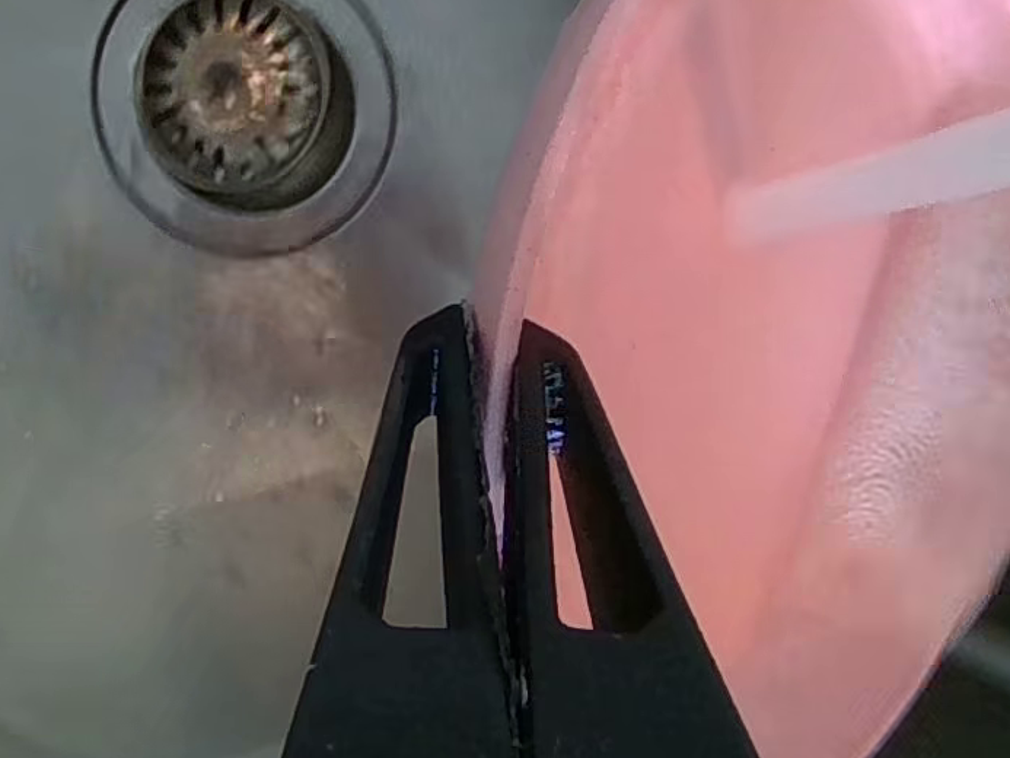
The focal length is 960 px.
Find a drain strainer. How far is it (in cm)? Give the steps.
Position in the image: (242, 83)
Edges: (95, 99), (392, 99)
Size in the image = 392 − 95 = 297 px
True size ≈ 11.9 cm
Depth = focal length × true size ÷ size in the image = 960 × 11.9 ÷ 297 = 38.5 cm
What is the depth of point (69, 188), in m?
0.360
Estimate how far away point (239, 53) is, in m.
0.377
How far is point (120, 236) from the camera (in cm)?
36.7
